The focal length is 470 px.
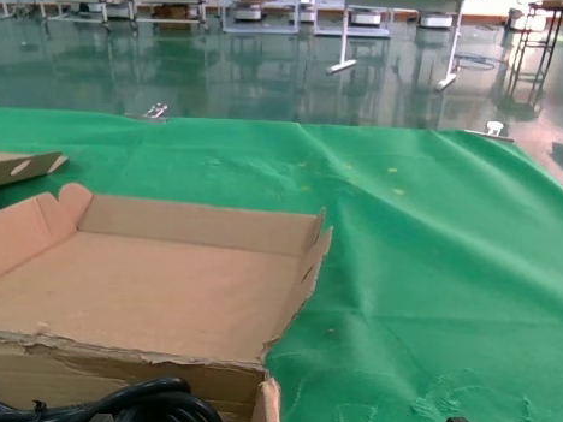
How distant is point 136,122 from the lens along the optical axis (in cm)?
71.9

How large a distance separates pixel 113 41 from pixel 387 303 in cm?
443.6

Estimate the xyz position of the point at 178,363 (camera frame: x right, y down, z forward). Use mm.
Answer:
(-58, 85, 257)

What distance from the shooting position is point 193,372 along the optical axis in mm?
259

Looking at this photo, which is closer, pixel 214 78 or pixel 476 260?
pixel 476 260

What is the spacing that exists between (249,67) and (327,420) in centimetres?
346.2

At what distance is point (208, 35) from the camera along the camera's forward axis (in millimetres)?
4365

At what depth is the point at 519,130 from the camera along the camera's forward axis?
257.2cm

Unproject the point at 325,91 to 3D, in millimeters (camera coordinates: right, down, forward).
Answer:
(278, -758, 3064)

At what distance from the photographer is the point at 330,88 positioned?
3129mm

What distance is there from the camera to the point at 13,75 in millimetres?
3408

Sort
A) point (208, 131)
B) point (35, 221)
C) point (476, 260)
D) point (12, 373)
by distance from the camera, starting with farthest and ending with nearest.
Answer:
point (208, 131)
point (476, 260)
point (35, 221)
point (12, 373)

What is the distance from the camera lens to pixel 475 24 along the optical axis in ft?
15.244

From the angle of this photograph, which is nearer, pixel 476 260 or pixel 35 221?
pixel 35 221

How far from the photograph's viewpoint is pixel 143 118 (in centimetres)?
72.9

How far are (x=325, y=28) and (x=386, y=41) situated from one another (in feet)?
1.932

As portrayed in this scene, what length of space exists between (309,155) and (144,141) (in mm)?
230

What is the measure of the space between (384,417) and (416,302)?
117 mm

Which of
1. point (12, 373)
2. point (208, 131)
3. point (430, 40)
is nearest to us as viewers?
point (12, 373)

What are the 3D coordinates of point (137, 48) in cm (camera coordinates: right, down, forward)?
(-122.0, -137.4, 401.0)

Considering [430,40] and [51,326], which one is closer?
[51,326]

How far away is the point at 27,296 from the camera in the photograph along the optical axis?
332 mm

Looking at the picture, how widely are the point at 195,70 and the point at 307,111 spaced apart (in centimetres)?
114.2
